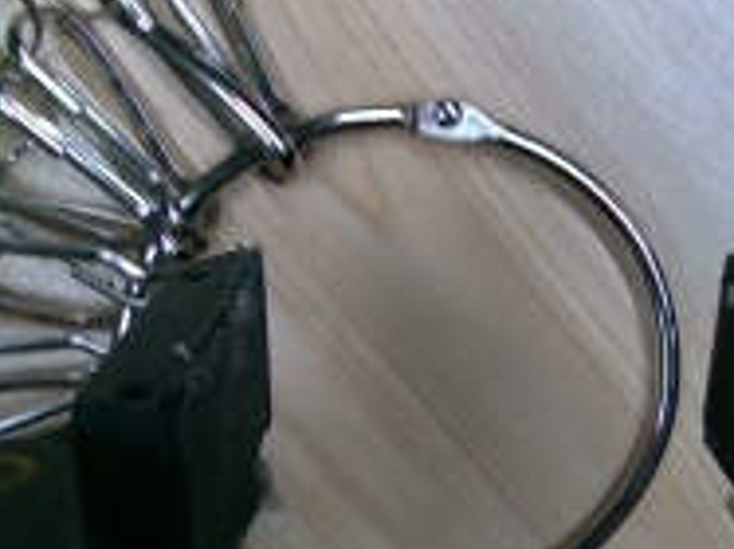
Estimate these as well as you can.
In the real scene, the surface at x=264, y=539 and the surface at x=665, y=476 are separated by 2.7 inches, point to point.
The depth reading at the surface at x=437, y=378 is 5.6 inches.
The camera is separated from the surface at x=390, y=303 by 5.5 inches.
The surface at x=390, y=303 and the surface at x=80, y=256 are 1.9 inches apart.
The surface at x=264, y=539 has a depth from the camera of 5.7 inches.
